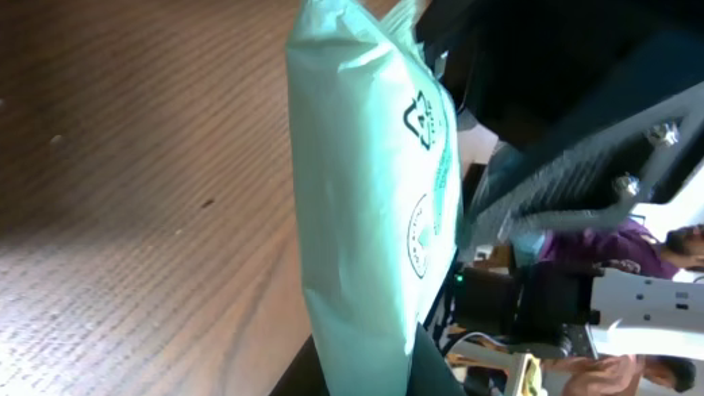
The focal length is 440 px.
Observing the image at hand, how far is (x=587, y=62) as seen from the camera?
139mm

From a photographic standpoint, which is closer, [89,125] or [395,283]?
[395,283]

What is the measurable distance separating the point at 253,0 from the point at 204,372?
6.65 inches

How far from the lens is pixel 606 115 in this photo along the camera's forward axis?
10.7 centimetres

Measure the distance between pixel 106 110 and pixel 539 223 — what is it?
0.141 meters

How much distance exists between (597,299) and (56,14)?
16.62 inches

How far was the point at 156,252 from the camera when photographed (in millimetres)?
169

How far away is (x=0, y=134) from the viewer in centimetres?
11.9

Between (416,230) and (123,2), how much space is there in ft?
0.435

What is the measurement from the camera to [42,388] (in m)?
0.139

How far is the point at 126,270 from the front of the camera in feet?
0.522

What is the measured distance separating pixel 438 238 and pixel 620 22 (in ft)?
0.319

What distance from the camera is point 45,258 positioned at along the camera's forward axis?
134mm

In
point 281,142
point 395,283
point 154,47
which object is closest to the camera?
point 395,283

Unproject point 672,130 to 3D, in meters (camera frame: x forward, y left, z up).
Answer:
(0.117, -0.088, 0.019)

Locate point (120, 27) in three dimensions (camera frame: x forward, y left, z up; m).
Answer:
(0.143, 0.076, 0.056)

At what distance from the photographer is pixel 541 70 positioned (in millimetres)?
153

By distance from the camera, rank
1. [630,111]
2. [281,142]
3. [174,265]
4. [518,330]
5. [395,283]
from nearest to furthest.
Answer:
[395,283] < [630,111] < [174,265] < [281,142] < [518,330]

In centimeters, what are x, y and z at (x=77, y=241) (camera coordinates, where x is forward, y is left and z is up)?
(14.2, 8.8, -1.4)

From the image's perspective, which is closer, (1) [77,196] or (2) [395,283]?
(2) [395,283]

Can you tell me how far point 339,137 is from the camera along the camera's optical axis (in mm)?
56

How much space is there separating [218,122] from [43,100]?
0.224ft
